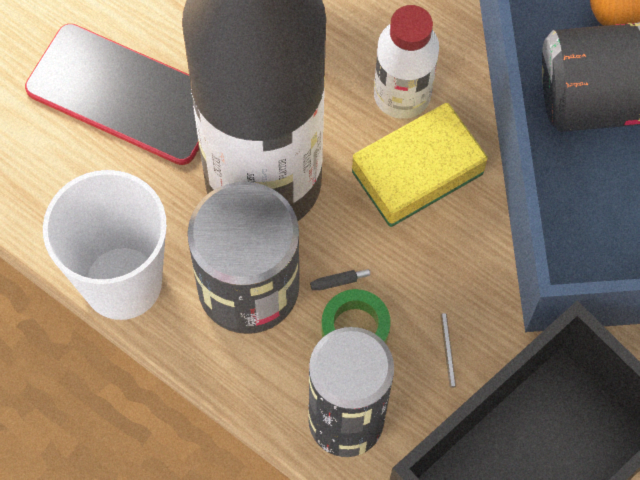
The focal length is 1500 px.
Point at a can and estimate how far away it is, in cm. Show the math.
Pixel: (245, 256)
Endpoints: (191, 258), (298, 258)
Size in pixels = 298 - 191 = 107 px
Physical size ≈ 7.1 cm
Distance from the camera = focal length * physical size / size in pixels = 1500 * 7.1 / 107 = 99.5 cm
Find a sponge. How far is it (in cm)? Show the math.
Pixel: (419, 164)
Endpoints: (367, 193), (471, 134)
Size in pixels = sqrt((471 - 367)^2 + (193 - 134)^2) = 120 px
Physical size ≈ 8.8 cm
Distance from the camera = focal length * physical size / size in pixels = 1500 * 8.8 / 120 = 110.0 cm
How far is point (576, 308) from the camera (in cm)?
101.6
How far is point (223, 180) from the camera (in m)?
1.05
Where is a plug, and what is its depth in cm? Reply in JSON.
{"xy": [338, 279], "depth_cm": 109.2}
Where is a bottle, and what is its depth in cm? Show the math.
Pixel: (406, 63)
Endpoints: (377, 58), (436, 65)
Size in pixels = sqrt((436 - 377)^2 + (65 - 58)^2) = 59 px
Physical size ≈ 4.3 cm
Distance from the camera = focal length * physical size / size in pixels = 1500 * 4.3 / 59 = 109.3 cm
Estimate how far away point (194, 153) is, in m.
1.13
